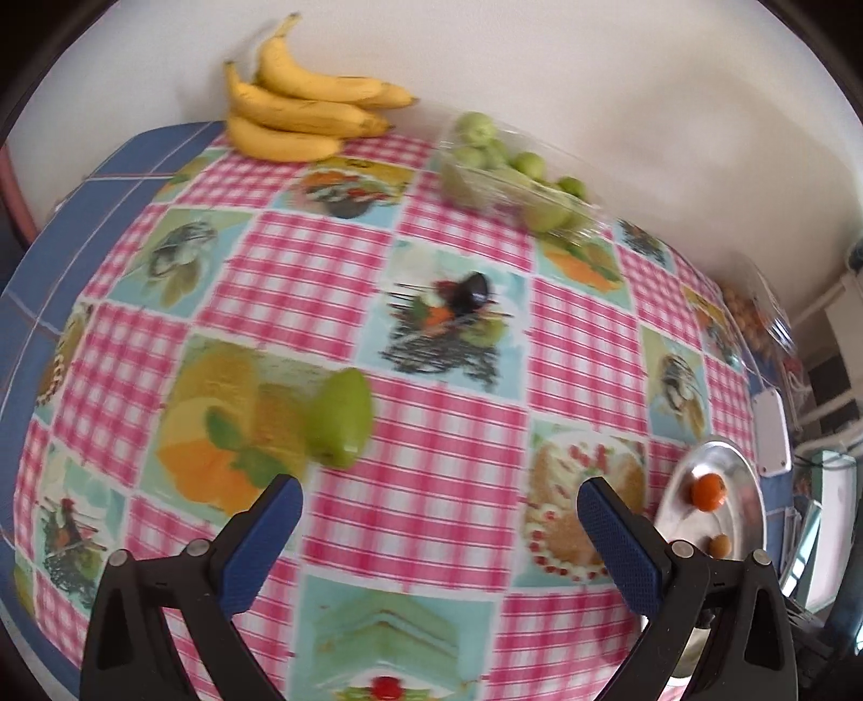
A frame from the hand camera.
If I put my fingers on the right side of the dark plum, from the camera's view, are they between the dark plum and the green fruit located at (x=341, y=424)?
No
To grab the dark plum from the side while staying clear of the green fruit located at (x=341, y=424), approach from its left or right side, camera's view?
Right
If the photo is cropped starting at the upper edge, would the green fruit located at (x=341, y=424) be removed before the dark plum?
No
